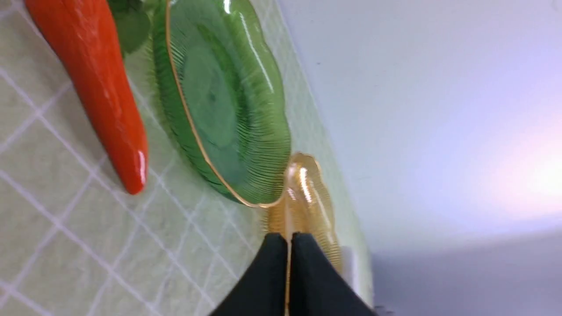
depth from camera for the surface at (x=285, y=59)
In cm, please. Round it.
Around 70 centimetres

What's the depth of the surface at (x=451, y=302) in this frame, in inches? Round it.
Around 45 inches

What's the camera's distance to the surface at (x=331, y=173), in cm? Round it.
Around 89 centimetres

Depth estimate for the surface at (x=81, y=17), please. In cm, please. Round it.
Around 22 centimetres

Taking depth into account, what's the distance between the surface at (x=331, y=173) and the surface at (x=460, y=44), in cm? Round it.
Around 36 centimetres

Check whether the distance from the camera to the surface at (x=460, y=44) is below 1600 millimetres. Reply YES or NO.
YES

